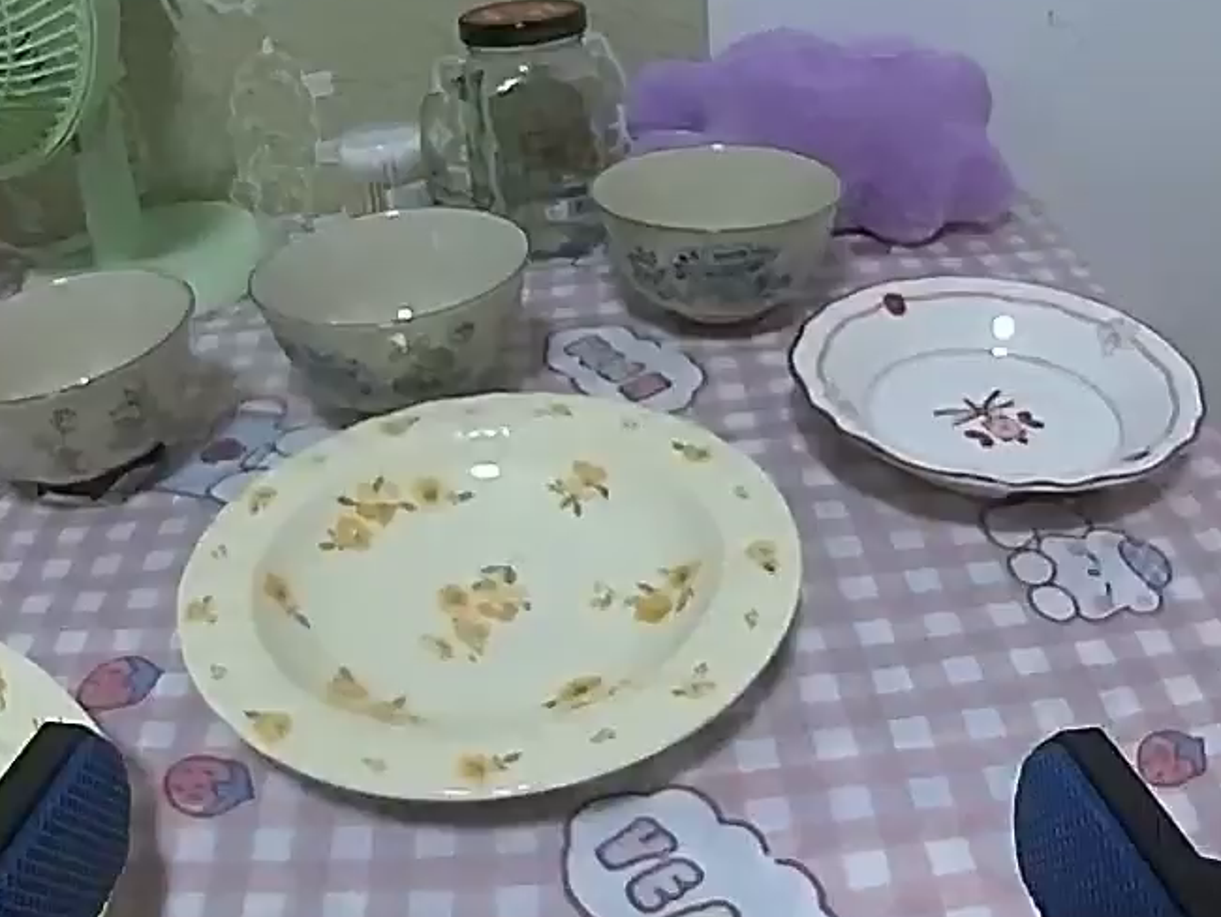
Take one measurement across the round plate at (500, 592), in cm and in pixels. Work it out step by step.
Real span: about 20.0 cm
Edge pixels: (182, 636), (798, 556)
Span in the image = sqrt((798 - 182)^2 + (636 - 556)^2) = 621 px
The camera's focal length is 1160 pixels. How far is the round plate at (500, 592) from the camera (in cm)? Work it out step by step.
Depth = focal length * real span / span in the image = 1160 * 20.0 / 621 = 37.4 cm
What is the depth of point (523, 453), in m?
0.45
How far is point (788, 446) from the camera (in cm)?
48.2
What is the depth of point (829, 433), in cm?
48.6
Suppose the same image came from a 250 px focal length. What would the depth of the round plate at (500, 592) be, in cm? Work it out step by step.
Depth = focal length * real span / span in the image = 250 * 20.0 / 621 = 8.1 cm
